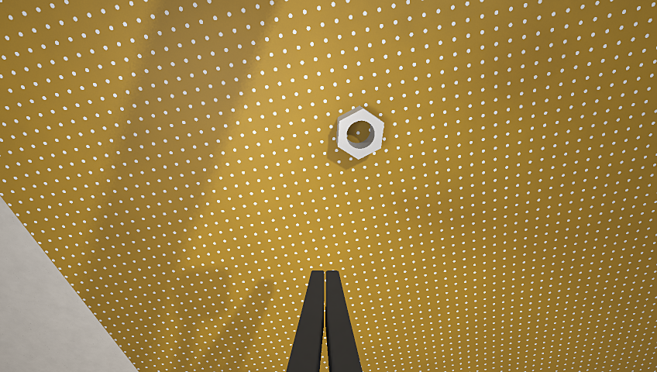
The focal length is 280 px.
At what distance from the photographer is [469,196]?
242 millimetres

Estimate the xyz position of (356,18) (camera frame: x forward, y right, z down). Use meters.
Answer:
(0.186, 0.018, -0.112)

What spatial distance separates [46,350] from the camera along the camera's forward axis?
151.5 cm

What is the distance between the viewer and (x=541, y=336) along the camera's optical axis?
0.32 metres

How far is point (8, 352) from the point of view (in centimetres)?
150.9

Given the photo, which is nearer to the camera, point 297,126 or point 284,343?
point 297,126

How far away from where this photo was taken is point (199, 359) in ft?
1.01

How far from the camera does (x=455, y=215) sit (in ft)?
0.82

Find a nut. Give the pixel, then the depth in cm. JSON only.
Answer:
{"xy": [367, 143], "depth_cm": 20.8}

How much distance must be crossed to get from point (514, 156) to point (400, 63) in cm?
12.4

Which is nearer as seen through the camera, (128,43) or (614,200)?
(128,43)

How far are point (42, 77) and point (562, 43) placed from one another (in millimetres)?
366

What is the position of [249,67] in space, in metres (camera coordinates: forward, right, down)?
(0.195, -0.055, -0.083)

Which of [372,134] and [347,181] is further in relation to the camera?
[347,181]

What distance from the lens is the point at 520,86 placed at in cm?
20.7

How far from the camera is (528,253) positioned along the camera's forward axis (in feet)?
0.88

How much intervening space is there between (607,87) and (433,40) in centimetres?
14.2

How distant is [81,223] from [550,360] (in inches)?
20.53
